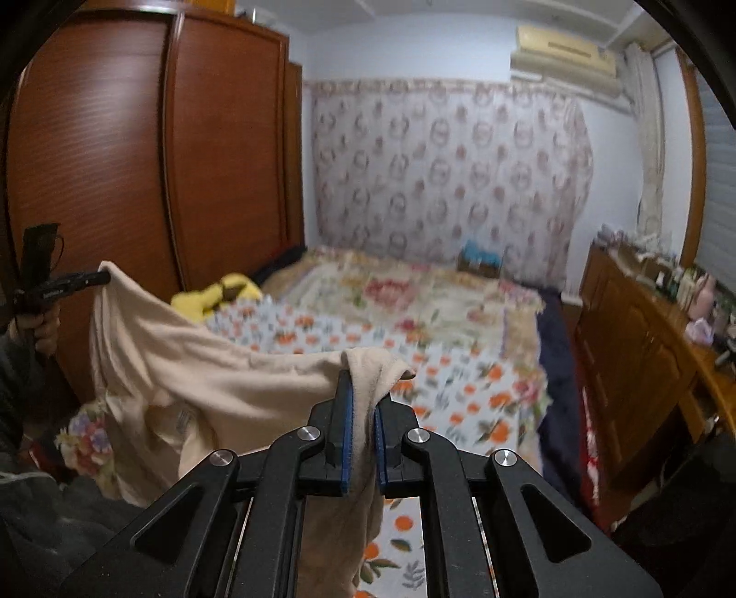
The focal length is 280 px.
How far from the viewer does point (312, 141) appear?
7.191ft

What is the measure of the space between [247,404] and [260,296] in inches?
33.03

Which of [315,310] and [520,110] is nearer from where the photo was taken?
[315,310]

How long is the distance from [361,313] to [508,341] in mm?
616

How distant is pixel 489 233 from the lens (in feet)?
6.492

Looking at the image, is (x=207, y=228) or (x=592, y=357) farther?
(x=592, y=357)

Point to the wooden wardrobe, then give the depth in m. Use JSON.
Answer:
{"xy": [137, 175], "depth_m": 0.705}

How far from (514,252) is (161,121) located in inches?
91.01

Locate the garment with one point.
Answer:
(198, 368)

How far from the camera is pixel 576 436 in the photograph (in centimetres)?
56.5

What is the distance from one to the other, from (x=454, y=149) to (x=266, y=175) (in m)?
1.383

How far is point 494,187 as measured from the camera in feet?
5.959

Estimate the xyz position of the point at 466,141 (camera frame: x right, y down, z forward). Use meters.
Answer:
(0.789, -1.209, 1.745)

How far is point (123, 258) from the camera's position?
74.3cm

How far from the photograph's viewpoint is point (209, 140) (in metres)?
0.919

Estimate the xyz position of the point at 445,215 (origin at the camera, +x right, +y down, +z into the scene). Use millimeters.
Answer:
(662, -698, 2069)

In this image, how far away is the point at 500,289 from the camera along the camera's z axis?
1385 millimetres

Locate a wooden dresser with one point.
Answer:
(644, 349)

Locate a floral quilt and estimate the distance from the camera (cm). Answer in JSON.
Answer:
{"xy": [414, 294], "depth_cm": 134.5}

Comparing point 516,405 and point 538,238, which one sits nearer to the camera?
point 516,405

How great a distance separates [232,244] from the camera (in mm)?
1226
